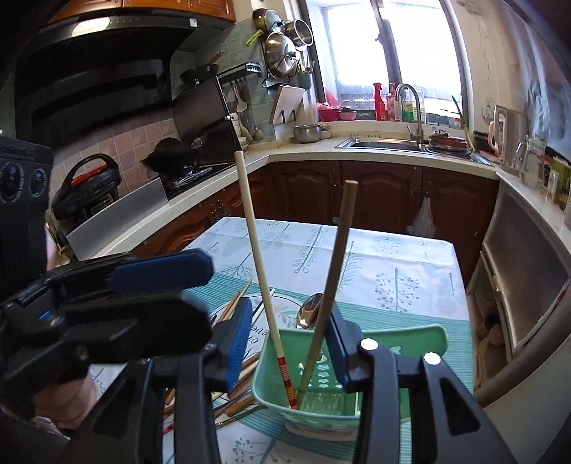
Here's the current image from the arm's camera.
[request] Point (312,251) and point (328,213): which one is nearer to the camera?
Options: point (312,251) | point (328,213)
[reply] point (312,251)
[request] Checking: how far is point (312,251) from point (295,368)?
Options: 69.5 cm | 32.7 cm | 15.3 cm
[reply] 32.7 cm
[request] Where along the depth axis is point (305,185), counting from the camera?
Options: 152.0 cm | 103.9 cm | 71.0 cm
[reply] 103.9 cm
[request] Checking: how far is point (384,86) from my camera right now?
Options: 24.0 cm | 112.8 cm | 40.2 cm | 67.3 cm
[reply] 112.8 cm
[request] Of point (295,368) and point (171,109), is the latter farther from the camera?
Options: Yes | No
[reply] Yes
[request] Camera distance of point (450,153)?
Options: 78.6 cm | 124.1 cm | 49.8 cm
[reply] 78.6 cm
